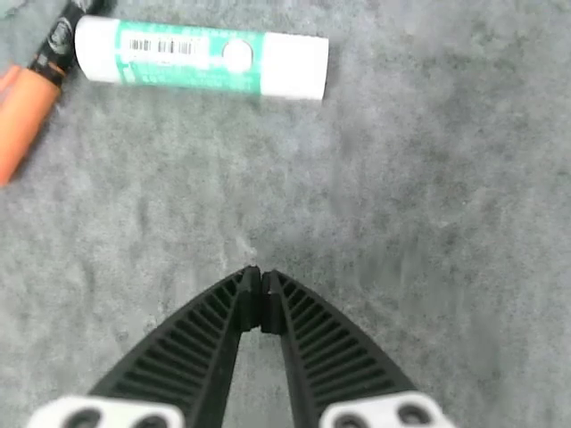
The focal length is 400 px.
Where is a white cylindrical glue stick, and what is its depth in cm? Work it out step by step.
Pixel: (200, 59)
Endpoints: (75, 47), (326, 69)
Size in pixels = sqrt((326 - 75)^2 + (69 - 47)^2) = 252 px
Real size: about 7.9 cm
Distance = focal length * real size / size in pixels = 400 * 7.9 / 252 = 12.5 cm
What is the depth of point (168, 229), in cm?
13.8
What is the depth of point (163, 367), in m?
0.085
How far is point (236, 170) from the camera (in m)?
0.141
